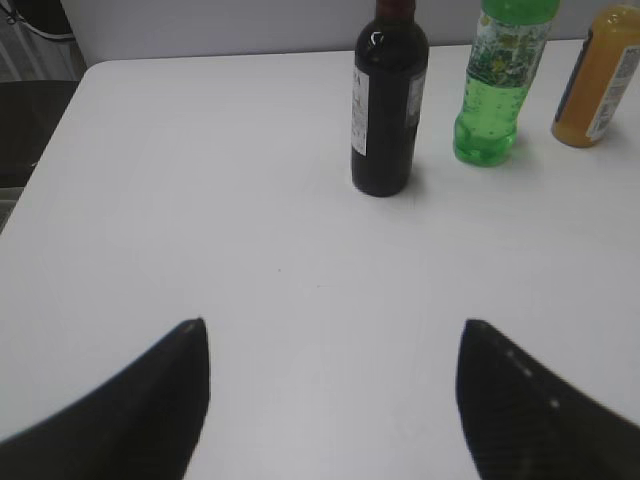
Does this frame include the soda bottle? yes
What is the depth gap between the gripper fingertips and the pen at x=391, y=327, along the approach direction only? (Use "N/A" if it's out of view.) N/A
